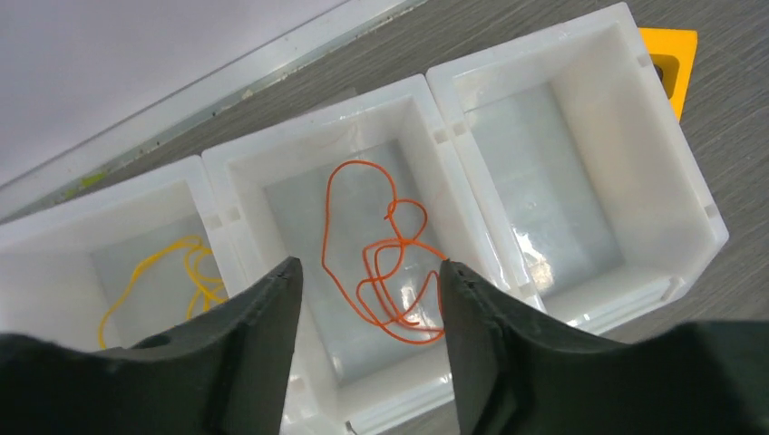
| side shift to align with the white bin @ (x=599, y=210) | 6.2 inches right |
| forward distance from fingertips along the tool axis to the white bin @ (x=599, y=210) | 4.0 inches |
